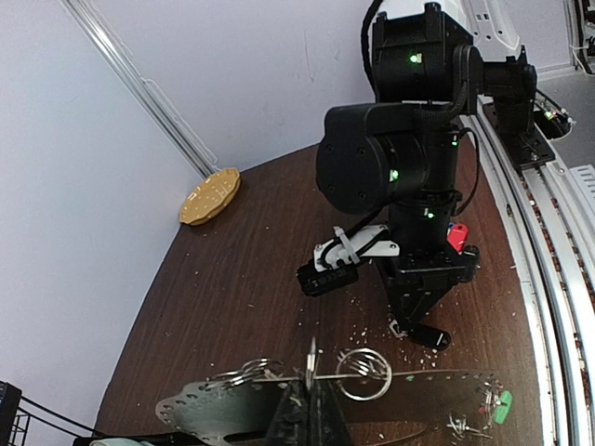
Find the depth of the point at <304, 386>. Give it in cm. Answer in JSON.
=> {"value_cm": 8.7}
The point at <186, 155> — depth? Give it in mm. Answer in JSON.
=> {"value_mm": 841}
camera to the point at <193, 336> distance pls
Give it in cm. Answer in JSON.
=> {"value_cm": 47.6}
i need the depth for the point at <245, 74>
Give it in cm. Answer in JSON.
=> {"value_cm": 66.0}
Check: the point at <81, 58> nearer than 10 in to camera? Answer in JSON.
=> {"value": false}
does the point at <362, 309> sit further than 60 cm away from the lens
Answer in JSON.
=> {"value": false}
